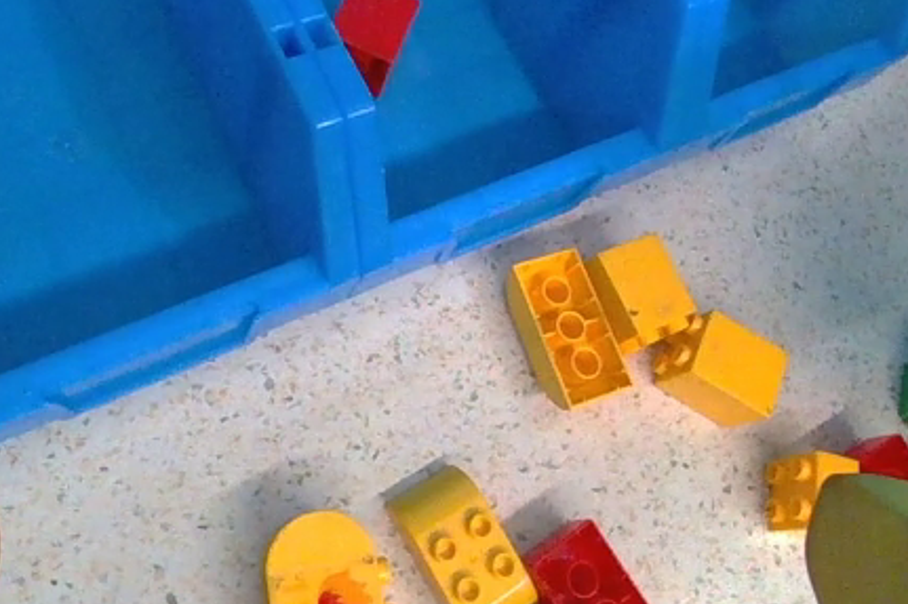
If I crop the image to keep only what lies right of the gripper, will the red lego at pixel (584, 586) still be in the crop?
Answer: yes
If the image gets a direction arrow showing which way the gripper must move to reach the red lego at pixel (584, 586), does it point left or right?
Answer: right
